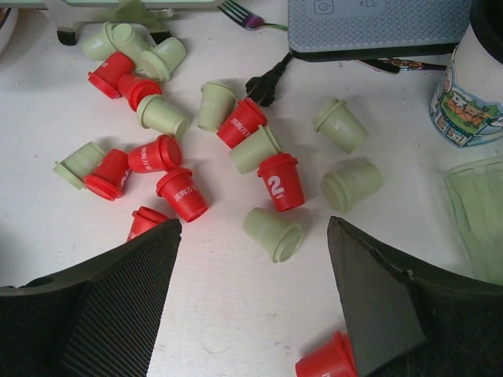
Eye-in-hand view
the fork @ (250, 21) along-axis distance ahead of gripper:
27.6 centimetres
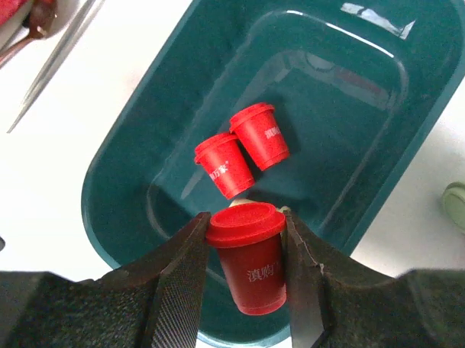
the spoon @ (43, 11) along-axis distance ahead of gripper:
22.6 centimetres
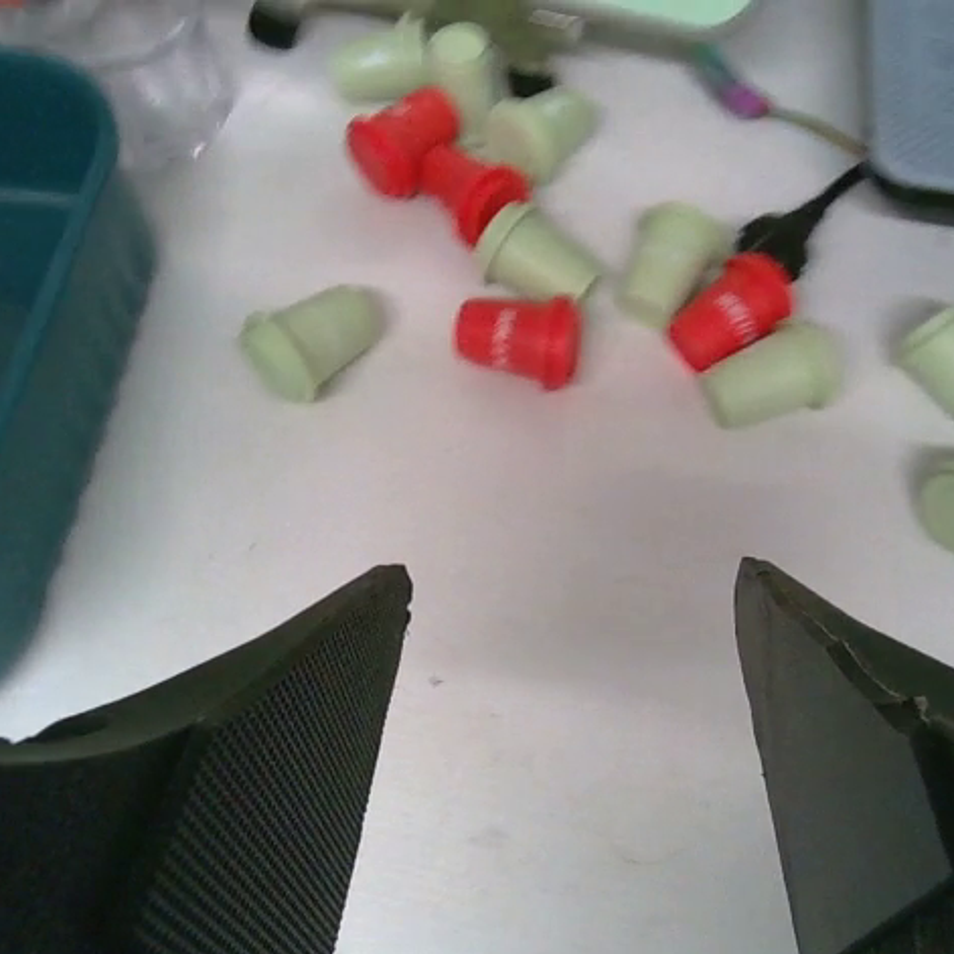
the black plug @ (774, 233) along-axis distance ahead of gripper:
20.2 centimetres
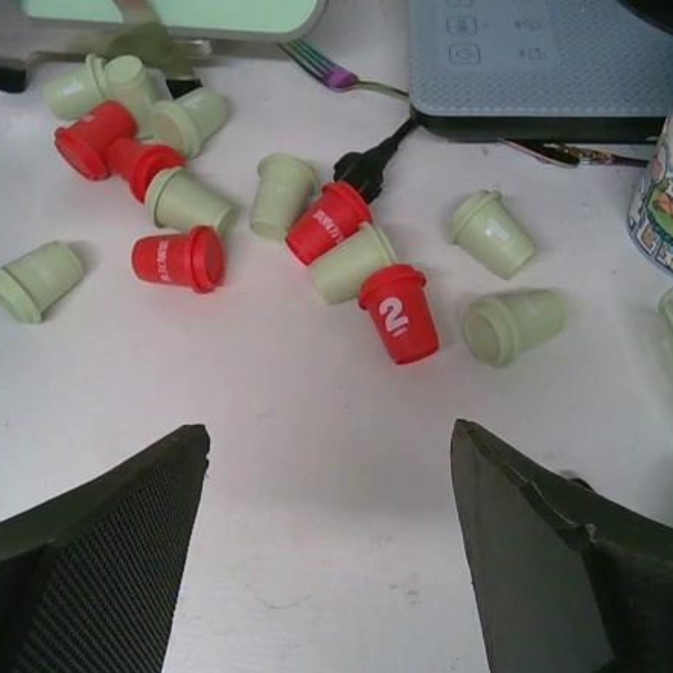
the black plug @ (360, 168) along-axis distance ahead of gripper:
22.3 centimetres
